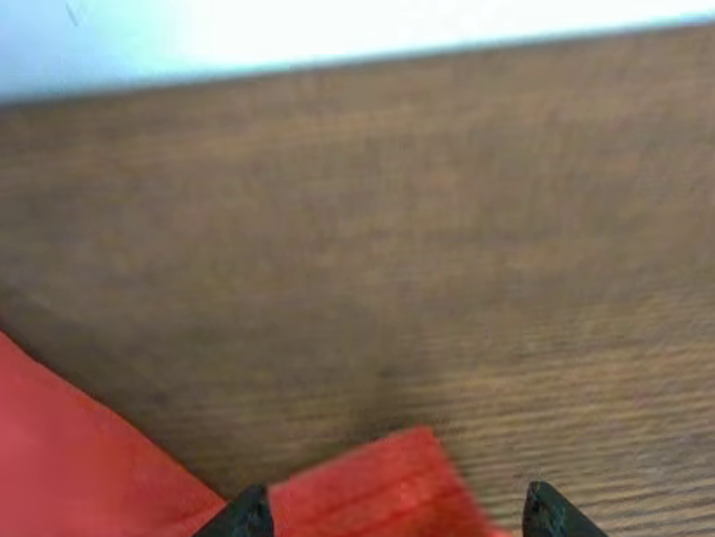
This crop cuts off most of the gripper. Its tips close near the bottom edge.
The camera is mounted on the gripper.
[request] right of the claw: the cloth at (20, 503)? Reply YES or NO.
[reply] NO
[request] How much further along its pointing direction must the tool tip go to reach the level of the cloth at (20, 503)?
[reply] Close to 10mm.
